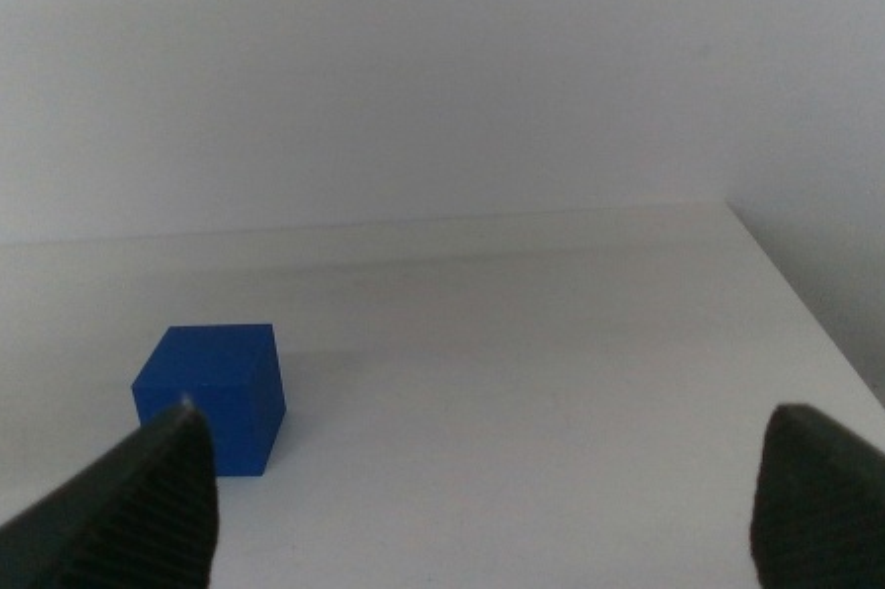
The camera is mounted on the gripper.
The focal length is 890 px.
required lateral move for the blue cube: left
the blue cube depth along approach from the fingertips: 255 millimetres
